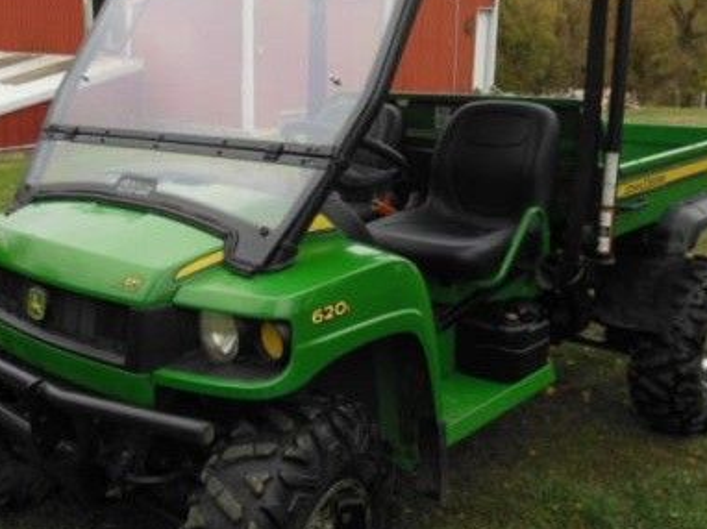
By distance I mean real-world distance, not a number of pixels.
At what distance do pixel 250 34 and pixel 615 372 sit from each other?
10.1 ft

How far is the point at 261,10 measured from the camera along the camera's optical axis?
9.92 feet

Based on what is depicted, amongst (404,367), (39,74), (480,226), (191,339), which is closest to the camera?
(191,339)

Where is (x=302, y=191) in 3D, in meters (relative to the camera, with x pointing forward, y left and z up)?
(2.74, 0.15, 0.21)

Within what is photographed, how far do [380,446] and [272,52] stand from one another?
1.29 meters

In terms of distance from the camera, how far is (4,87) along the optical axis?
1810 cm

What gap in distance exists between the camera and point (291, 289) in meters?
2.56

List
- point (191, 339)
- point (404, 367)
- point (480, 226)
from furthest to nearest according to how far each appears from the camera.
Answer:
point (480, 226) → point (404, 367) → point (191, 339)

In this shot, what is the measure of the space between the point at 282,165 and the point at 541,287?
1614 millimetres

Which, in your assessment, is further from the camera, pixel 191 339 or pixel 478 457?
pixel 478 457

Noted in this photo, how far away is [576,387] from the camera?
5.00 m

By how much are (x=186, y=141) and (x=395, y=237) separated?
1.02 m

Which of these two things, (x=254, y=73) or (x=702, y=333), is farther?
(x=702, y=333)

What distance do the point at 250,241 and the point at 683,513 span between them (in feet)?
7.27

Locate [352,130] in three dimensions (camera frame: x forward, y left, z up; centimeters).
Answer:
(275, 0, 39)

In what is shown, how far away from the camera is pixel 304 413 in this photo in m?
2.71

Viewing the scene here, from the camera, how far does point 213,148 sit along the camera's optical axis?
2.98 metres

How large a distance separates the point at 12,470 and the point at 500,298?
6.49ft

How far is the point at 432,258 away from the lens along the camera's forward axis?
359 centimetres

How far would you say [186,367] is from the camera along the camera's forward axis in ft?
8.45

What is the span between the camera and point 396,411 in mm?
3206

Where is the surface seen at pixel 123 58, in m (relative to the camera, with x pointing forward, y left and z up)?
(3.34, 0.81, 0.72)

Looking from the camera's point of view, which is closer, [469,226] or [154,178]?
[154,178]
